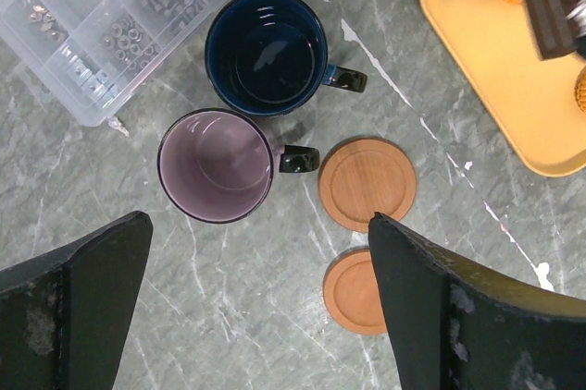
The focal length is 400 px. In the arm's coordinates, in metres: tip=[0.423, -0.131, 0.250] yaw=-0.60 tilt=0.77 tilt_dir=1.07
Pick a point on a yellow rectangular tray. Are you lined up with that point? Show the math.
Yellow rectangular tray: at (558, 140)
Going straight down, the gripper lands at: (286, 167)
Offset right in the picture ~ 0.238 m
Offset up in the picture ~ 0.020 m
Picture right, in the arm's axes = (cos(yaw), sin(yaw)) = (cos(-0.60), sin(-0.60)) = (0.825, -0.565)
Picture up, in the arm's axes = (-sin(yaw), cos(yaw)) = (0.565, 0.825)
Move = offset right * picture right + offset up * picture up = 0.238 * (0.825, -0.565) + 0.020 * (0.565, 0.825) = (0.208, -0.118) m
Target = tip + move = (0.423, -0.131) + (0.208, -0.118) = (0.631, -0.249) m
Length of the move = sqrt(0.208**2 + (-0.118)**2) = 0.239 m
Lined up (within 0.02 m)? 0.239 >= 0.02, so no
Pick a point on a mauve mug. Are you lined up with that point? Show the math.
Mauve mug: at (218, 158)
Going straight down, the gripper lands at: (286, 167)
Offset right in the picture ~ -0.070 m
Offset up in the picture ~ -0.002 m
Picture right, in the arm's axes = (cos(yaw), sin(yaw)) = (cos(-0.60), sin(-0.60)) = (0.825, -0.565)
Picture up, in the arm's axes = (-sin(yaw), cos(yaw)) = (0.565, 0.825)
Move = offset right * picture right + offset up * picture up = -0.070 * (0.825, -0.565) + (-0.002) * (0.565, 0.825) = (-0.059, 0.038) m
Target = tip + move = (0.423, -0.131) + (-0.059, 0.038) = (0.364, -0.093) m
Length of the move = sqrt((-0.059)**2 + 0.038**2) = 0.070 m
Lined up (within 0.02 m)? 0.070 >= 0.02, so no
